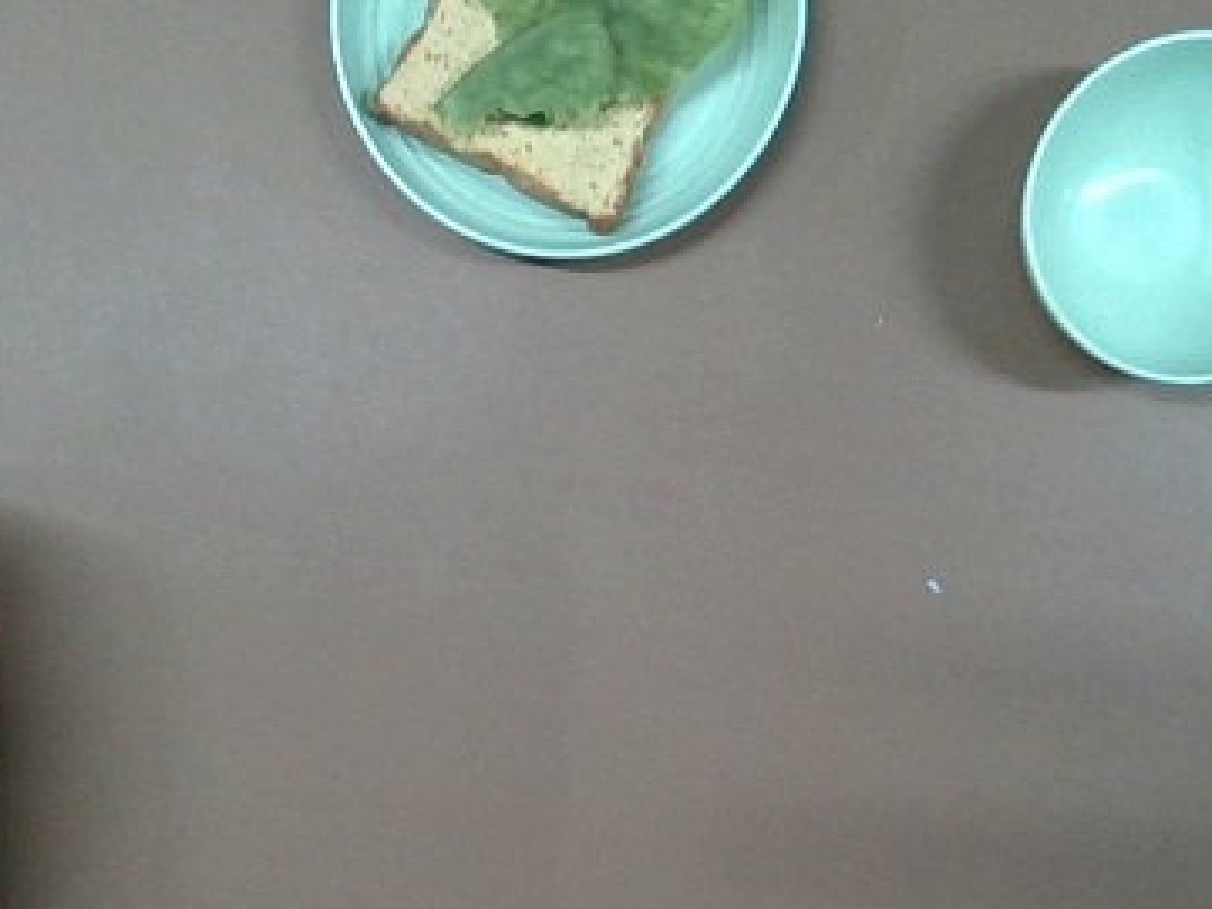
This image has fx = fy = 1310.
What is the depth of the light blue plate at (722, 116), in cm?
54.9
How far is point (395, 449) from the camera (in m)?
0.589
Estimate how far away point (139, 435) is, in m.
0.595
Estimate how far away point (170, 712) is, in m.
0.611
